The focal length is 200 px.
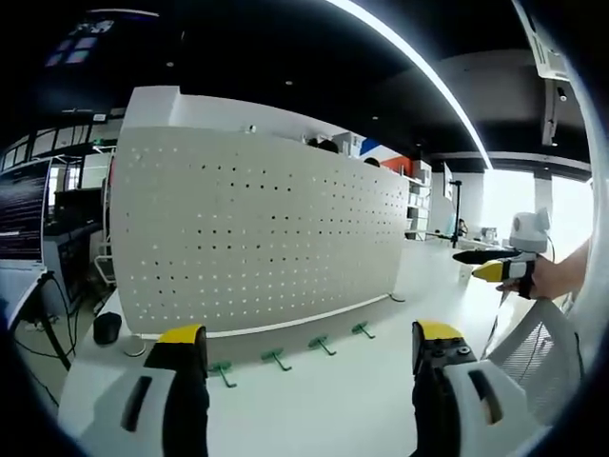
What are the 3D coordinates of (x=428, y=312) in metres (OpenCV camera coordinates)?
(0.342, 0.226, 0.463)

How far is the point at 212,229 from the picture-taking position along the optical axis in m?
0.30

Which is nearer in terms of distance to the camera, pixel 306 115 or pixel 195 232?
pixel 195 232

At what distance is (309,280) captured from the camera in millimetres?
414

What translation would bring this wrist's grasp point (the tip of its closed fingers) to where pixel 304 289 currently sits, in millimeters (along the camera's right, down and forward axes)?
(-6, 69, 286)

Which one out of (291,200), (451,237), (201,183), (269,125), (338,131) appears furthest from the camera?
(338,131)

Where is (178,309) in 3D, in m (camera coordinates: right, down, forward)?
(-0.228, 0.135, 0.282)

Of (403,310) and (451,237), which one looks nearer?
(403,310)

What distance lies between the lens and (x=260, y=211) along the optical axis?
0.34m

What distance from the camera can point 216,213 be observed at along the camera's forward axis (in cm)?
29.9

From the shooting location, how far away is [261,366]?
0.884ft

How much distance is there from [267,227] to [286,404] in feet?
0.94

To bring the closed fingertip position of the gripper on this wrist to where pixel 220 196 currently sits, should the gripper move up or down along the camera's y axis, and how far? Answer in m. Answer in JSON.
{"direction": "up", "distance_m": 0.108}

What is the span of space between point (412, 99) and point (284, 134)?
6.853ft

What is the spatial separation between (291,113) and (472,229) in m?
3.96

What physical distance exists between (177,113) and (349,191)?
289.9cm

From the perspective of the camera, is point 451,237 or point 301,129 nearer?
point 451,237

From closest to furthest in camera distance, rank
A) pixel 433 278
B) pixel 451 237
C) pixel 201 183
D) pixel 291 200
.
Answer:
pixel 201 183, pixel 291 200, pixel 433 278, pixel 451 237

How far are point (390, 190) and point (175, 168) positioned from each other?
0.50 m

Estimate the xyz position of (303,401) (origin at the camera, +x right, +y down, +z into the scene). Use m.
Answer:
(-0.007, 0.230, 0.204)

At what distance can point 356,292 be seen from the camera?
1.636 feet

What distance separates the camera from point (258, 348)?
1.025 feet

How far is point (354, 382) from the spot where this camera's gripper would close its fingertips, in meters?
0.23

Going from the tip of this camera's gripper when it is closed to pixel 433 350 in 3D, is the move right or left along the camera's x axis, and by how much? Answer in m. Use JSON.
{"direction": "right", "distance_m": 0.058}

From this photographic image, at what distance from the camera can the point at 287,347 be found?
330 mm

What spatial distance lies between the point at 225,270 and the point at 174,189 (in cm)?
15.9

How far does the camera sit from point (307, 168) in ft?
1.21
